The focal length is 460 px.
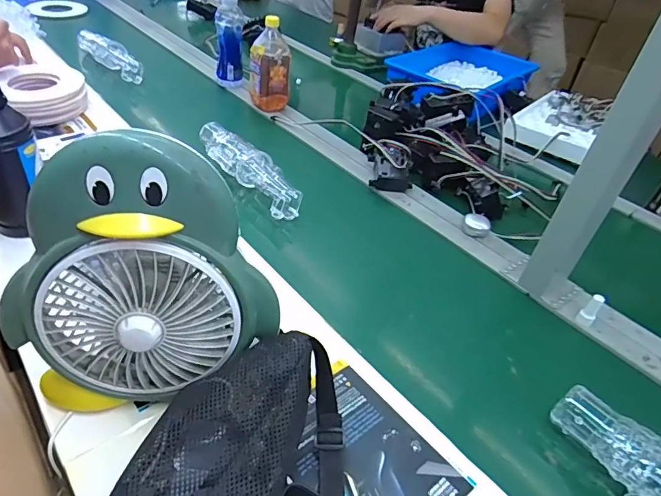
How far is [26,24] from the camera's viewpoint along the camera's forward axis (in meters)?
1.26

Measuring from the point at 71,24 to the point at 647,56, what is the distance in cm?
168.1

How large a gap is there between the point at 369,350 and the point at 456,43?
1.01 m

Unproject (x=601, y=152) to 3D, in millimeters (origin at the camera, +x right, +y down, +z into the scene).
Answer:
(331, -118, 599)

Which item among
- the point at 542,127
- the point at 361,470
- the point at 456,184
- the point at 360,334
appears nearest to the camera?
the point at 361,470

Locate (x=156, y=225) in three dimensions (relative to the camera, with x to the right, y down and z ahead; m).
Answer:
(-0.144, -0.019, 0.374)

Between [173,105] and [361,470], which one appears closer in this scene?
[361,470]

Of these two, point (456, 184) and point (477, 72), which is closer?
point (456, 184)

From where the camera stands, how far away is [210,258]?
0.41 metres

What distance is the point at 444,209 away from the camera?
880 mm

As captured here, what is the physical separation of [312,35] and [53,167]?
2.06 metres

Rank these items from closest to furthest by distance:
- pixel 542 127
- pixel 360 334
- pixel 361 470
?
pixel 361 470 → pixel 360 334 → pixel 542 127

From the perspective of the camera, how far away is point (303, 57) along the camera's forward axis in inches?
56.45

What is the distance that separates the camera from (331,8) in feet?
7.01

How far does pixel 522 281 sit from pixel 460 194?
267 millimetres

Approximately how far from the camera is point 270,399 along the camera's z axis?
1.378 ft

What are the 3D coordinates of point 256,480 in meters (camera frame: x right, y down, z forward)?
(-0.064, 0.201, 0.398)

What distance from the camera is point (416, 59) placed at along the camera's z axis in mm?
1474

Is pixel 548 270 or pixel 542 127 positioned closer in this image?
pixel 548 270

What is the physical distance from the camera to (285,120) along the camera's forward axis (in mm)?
1094

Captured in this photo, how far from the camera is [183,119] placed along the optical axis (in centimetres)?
148.0

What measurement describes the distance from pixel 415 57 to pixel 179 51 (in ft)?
2.44

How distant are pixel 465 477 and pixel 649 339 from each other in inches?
17.01
